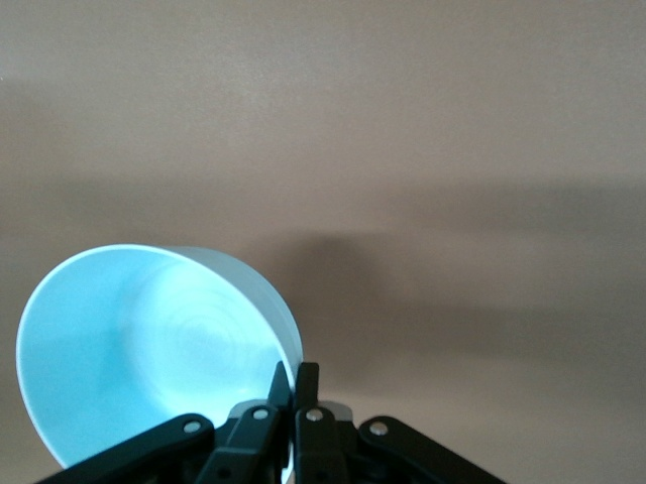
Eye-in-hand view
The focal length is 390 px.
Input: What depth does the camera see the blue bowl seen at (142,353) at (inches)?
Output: 7.5 in
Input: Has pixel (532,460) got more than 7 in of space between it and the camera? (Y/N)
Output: Y
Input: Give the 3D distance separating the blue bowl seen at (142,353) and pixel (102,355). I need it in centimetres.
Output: 1.8 cm
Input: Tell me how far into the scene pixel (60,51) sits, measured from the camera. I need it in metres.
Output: 0.261 m
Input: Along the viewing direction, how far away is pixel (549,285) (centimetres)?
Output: 24.0 cm
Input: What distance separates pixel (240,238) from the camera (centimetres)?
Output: 27.1 cm
